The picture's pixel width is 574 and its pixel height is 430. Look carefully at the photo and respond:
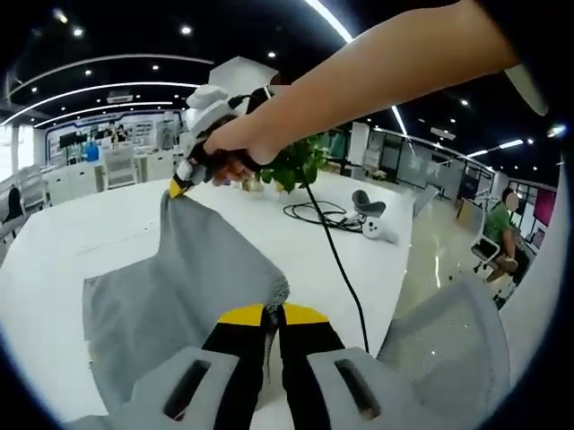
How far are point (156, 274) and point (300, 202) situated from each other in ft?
2.142

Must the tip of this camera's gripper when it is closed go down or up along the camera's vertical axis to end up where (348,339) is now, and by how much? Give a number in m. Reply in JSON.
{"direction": "down", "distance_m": 0.135}

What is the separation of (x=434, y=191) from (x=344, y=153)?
1.180 m

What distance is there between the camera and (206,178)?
285mm

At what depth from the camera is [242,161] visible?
27.5 centimetres

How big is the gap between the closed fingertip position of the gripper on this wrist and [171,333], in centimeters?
20.1

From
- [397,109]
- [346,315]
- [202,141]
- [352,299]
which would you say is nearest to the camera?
[202,141]

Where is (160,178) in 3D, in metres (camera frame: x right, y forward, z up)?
(-1.861, 2.423, 0.626)

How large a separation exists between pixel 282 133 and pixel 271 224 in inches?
15.92

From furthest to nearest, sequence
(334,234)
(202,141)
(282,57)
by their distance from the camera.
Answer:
(282,57)
(334,234)
(202,141)

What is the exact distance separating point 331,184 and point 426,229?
11.318 feet

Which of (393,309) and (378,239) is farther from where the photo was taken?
(378,239)

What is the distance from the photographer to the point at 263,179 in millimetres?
714

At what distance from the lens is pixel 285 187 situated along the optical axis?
0.724 metres

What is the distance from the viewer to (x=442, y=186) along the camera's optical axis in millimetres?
4858

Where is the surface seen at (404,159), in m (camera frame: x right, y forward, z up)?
(4.329, 5.474, 2.152)

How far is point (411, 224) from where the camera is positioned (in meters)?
0.770

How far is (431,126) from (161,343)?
7463 millimetres

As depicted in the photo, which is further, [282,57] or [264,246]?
[282,57]

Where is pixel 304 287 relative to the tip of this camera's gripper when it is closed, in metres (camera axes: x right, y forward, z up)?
(0.045, 0.226, -0.079)

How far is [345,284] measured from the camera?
36.6 centimetres

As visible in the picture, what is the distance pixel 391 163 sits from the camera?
5.847 meters

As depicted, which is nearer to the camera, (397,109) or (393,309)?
(393,309)

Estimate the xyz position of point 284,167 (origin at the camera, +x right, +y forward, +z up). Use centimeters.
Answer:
(0.9, 70.3, 20.0)

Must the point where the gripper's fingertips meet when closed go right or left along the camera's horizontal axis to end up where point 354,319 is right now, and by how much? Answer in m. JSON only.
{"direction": "right", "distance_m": 0.127}

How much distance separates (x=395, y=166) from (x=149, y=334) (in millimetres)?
7315

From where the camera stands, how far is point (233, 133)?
0.720 feet
